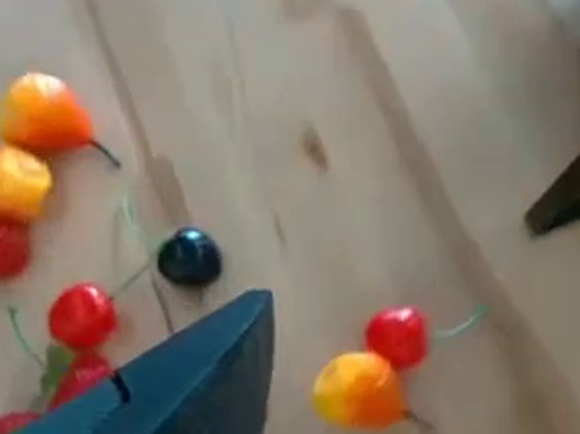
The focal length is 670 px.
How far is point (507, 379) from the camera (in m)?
0.273
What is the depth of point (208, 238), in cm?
26.7
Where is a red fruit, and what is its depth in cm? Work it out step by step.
Location: (398, 324)
Edges: (365, 338), (427, 338)
Span in pixels = 427 - 365 = 62 px
True span ≈ 2.4 cm
Depth = focal length * true span / span in pixels = 670 * 2.4 / 62 = 25.9 cm
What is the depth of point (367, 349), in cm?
27.2
